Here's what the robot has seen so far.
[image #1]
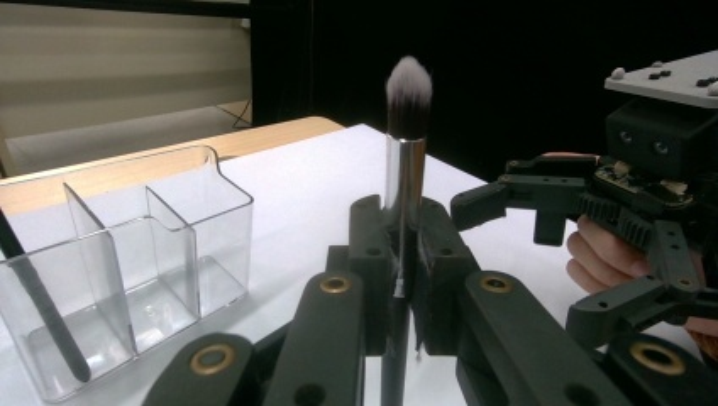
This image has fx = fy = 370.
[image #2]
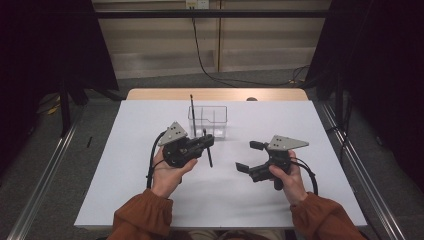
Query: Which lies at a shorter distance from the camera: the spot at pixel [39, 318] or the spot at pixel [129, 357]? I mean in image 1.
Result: The spot at pixel [39, 318]
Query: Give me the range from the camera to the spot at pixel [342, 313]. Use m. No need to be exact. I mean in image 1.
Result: 0.06m
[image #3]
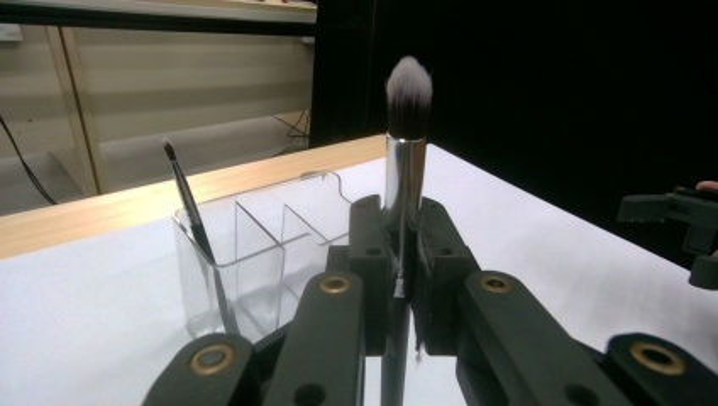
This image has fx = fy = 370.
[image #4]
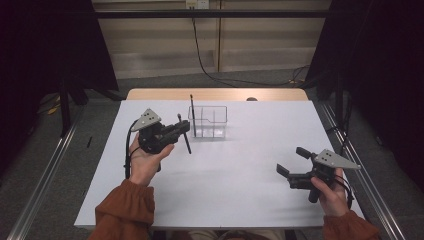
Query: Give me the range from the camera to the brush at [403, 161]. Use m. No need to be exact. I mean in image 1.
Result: 0.08m
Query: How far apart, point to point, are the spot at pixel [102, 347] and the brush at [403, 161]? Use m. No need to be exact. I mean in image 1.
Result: 0.21m
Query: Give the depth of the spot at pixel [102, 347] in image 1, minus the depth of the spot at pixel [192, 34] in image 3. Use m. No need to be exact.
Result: -1.14m
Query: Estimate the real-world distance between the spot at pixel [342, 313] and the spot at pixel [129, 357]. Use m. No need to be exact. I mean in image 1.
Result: 0.22m
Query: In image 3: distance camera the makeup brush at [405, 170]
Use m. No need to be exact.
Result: 0.08m
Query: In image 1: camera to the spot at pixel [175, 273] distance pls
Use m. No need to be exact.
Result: 0.21m
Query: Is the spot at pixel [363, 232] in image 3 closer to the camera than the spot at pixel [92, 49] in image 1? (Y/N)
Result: Y
